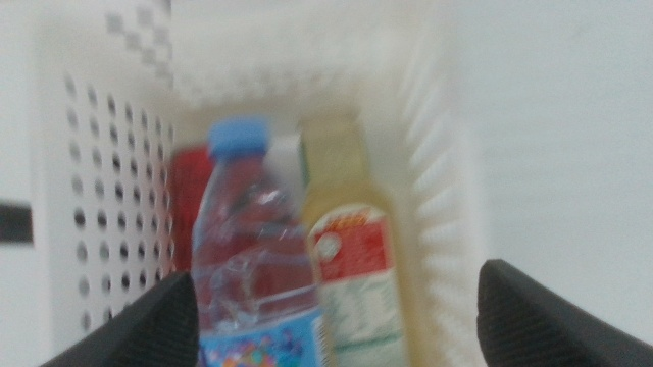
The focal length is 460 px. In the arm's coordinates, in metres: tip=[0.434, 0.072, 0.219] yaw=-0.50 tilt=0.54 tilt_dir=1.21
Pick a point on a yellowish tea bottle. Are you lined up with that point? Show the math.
Yellowish tea bottle: at (351, 254)
Going straight down, the gripper lands at: (356, 280)
Offset right in the image ≈ -0.002 m
Offset up in the image ≈ 0.015 m
Image right, in the arm's axes = (cos(yaw), sin(yaw)) = (cos(-0.50), sin(-0.50)) = (0.878, -0.479)
Image up, in the arm's axes = (-sin(yaw), cos(yaw)) = (0.479, 0.878)
Move = offset right × image right + offset up × image up = -0.002 × (0.878, -0.479) + 0.015 × (0.479, 0.878) = (0.005, 0.014) m
New position = tip + move = (0.434, 0.072) + (0.005, 0.014) = (0.439, 0.086) m
Length of the move = √(0.005² + 0.014²) = 0.015 m
Lined up (within 0.02 m)? 0.015 < 0.02, so yes
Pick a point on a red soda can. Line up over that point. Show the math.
Red soda can: at (189, 189)
Going straight down, the gripper lands at: (356, 280)
Offset right in the image ≈ -0.102 m
Offset up in the image ≈ 0.057 m
Image right, in the arm's axes = (cos(yaw), sin(yaw)) = (cos(-0.50), sin(-0.50)) = (0.878, -0.479)
Image up, in the arm's axes = (-sin(yaw), cos(yaw)) = (0.479, 0.878)
Move = offset right × image right + offset up × image up = -0.102 × (0.878, -0.479) + 0.057 × (0.479, 0.878) = (-0.062, 0.099) m
New position = tip + move = (0.434, 0.072) + (-0.062, 0.099) = (0.372, 0.171) m
Length of the move = √((-0.062)² + 0.099²) = 0.117 m
Lined up already (within 0.02 m)? 0.117 ≥ 0.02, so no
